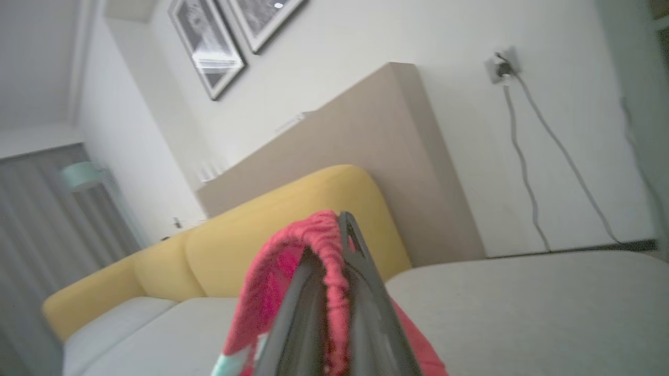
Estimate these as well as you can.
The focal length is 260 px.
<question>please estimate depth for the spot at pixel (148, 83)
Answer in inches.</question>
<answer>Approximately 66.1 inches.</answer>
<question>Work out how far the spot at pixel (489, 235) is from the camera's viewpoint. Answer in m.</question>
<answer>Approximately 1.061 meters.</answer>
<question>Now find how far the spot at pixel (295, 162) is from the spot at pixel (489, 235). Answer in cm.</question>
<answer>Approximately 88.3 centimeters.</answer>
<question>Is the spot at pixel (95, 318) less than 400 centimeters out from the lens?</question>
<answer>Yes.</answer>
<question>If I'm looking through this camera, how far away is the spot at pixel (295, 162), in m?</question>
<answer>Approximately 1.126 meters.</answer>
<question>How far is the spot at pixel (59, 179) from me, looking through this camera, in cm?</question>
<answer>Approximately 263.0 centimeters.</answer>
